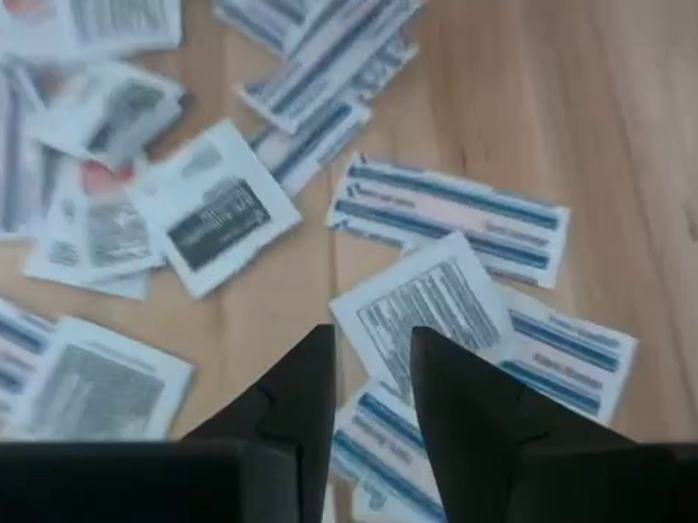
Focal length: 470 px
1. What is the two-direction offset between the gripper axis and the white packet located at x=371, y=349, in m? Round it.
right 0.01 m; down 0.04 m
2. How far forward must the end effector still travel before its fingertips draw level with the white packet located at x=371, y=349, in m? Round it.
0.06 m
